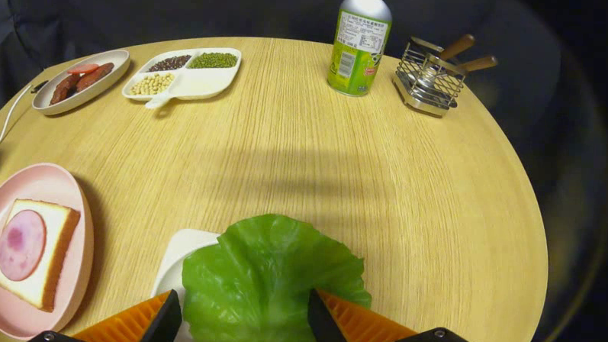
Compute the depth of the spot at pixel <154, 133> in camera coordinates. It's about 24.0 centimetres away.
Estimate depth: the spot at pixel <297, 115>. Roughly 27.8 centimetres.
From where this photo was taken, how far away is the spot at pixel <249, 215>? The depth is 19.7 centimetres.
Compute the depth of the spot at pixel <49, 245> in camera coordinates. It's about 11.7 centimetres away.
